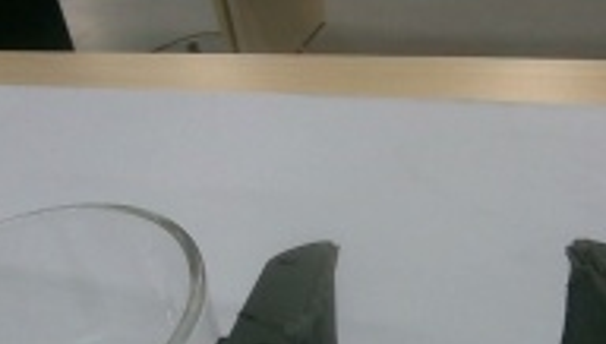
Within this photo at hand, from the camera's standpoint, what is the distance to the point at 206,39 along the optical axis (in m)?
2.373

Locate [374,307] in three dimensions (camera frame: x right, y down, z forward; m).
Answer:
(0.026, 0.048, 0.241)

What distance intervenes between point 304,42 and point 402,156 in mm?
1946

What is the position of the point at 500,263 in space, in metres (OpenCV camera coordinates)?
(0.074, 0.034, 0.249)

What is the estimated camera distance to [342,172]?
0.321 metres

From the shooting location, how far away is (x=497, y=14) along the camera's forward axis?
2.252 m

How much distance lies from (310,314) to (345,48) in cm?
213.0

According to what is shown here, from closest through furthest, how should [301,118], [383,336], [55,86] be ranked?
1. [383,336]
2. [301,118]
3. [55,86]

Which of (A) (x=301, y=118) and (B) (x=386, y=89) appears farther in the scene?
(B) (x=386, y=89)

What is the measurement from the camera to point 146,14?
2.690m

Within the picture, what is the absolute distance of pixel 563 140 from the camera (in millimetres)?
313

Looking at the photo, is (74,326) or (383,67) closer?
(74,326)

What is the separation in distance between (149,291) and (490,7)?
2.303 metres

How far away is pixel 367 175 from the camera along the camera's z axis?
0.315m

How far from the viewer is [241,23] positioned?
187.2cm

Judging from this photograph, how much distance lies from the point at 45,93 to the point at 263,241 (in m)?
0.232

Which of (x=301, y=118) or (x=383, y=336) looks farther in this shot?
(x=301, y=118)

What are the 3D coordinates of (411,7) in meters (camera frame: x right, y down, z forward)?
(0.377, -0.553, 2.380)

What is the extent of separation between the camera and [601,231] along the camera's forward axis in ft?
0.833

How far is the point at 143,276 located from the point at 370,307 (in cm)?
10.4

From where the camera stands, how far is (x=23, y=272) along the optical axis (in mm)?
166

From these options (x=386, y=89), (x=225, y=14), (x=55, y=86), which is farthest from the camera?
(x=225, y=14)

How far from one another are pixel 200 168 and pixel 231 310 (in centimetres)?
10.8
